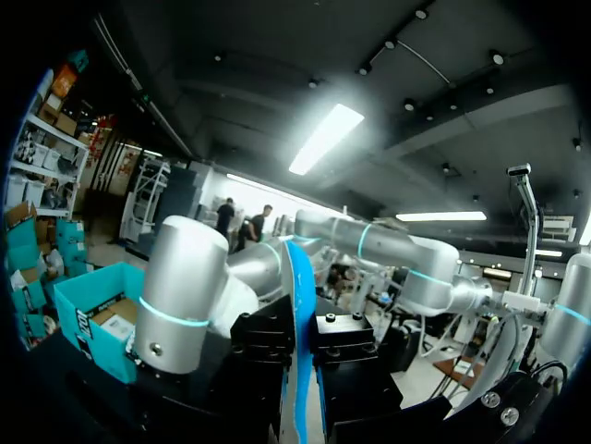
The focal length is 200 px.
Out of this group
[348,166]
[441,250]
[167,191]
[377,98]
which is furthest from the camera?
[348,166]

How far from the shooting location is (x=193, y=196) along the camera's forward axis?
5.500 feet

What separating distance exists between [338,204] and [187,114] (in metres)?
4.052

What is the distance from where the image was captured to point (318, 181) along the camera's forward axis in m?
4.546

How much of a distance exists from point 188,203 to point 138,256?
0.721 metres

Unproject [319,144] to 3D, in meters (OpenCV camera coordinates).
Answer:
(0.241, -1.091, 2.423)

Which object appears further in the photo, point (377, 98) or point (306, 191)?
point (306, 191)

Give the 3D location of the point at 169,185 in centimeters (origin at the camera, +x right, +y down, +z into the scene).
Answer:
(-130.4, -41.4, 158.9)

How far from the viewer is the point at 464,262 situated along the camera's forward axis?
4.345 metres

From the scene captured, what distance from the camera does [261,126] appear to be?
9.893ft

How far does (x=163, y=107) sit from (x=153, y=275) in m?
3.817

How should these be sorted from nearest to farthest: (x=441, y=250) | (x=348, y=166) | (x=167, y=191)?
(x=441, y=250), (x=167, y=191), (x=348, y=166)

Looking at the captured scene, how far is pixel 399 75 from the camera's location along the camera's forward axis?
4.451 ft

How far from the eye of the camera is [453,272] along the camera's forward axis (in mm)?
372

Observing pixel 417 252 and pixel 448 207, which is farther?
pixel 448 207

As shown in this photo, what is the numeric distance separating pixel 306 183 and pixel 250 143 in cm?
171.0

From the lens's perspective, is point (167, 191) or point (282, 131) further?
point (282, 131)

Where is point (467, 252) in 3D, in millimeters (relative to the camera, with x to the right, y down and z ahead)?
(5168, 767, 4373)

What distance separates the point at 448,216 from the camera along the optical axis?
3.118 meters

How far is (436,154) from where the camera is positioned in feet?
7.439

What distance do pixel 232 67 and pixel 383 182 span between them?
3392mm

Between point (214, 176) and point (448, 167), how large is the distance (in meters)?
5.147

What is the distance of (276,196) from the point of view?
16.537 ft
